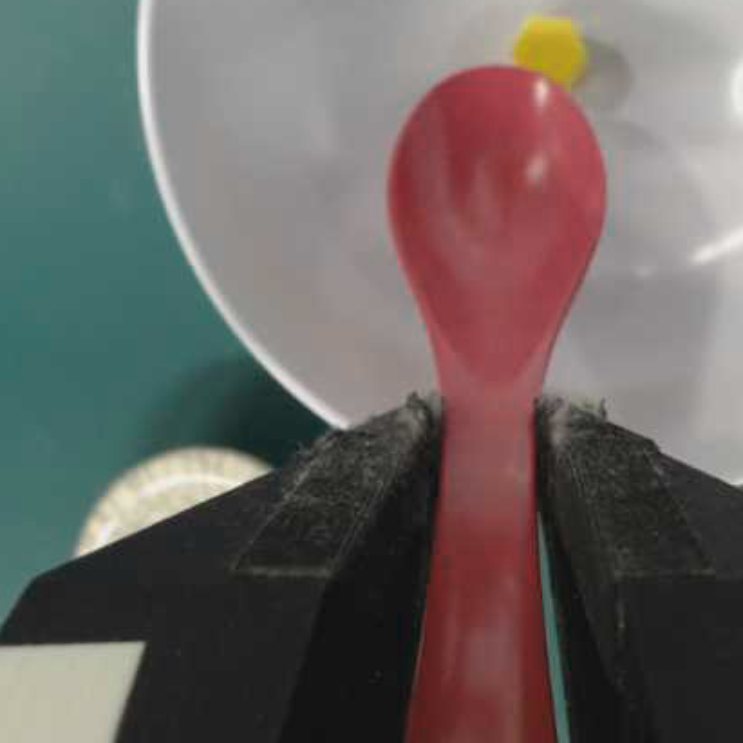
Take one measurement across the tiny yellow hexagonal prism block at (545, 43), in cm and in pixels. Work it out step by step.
Real size: about 1.4 cm
Edges: (521, 31), (588, 64)
Apparent size = sqrt((588 - 521)^2 + (64 - 31)^2) = 75 px
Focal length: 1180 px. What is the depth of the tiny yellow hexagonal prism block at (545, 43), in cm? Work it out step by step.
Depth = focal length * real size / apparent size = 1180 * 1.4 / 75 = 22.0 cm
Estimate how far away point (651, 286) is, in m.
0.220
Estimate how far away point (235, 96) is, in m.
0.203
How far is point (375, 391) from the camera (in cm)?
19.3
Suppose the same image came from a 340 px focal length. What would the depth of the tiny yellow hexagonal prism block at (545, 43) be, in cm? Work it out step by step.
Depth = focal length * real size / apparent size = 340 * 1.4 / 75 = 6.3 cm
